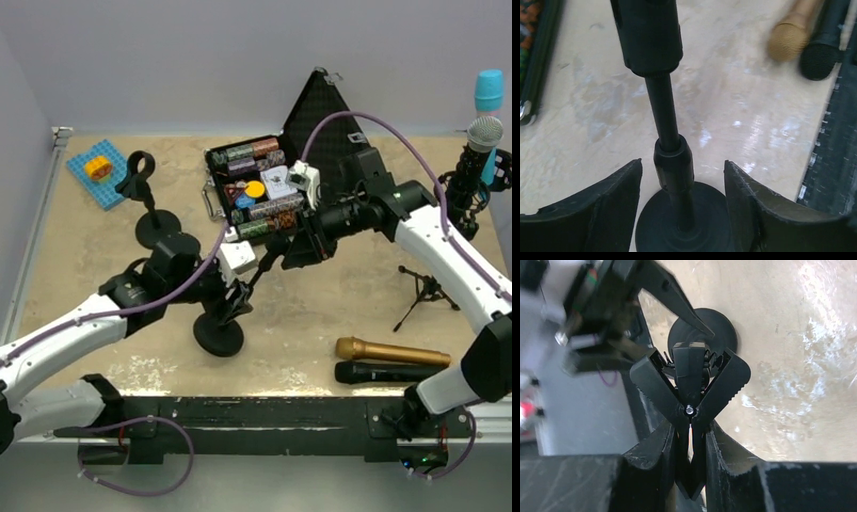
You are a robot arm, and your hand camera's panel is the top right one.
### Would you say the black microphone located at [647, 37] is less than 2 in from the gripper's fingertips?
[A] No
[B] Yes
[A] No

